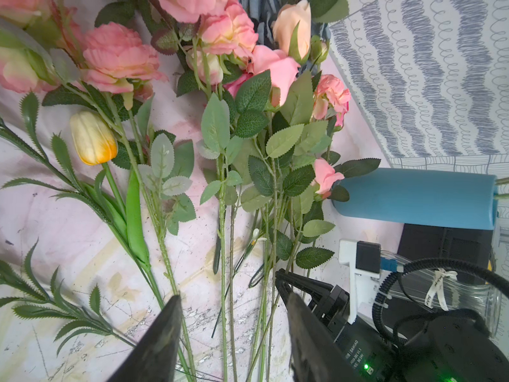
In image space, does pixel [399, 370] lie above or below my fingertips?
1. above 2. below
2. below
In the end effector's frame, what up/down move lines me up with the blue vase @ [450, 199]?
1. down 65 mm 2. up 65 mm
1. down 65 mm
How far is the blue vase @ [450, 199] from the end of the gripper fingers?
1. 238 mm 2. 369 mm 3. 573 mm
2. 369 mm
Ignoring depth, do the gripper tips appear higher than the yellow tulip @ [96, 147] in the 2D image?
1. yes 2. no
2. no
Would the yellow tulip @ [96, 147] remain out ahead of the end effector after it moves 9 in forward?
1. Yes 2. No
2. No
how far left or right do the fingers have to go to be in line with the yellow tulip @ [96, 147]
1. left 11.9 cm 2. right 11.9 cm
1. left 11.9 cm
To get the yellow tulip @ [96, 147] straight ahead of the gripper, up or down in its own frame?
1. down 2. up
2. up
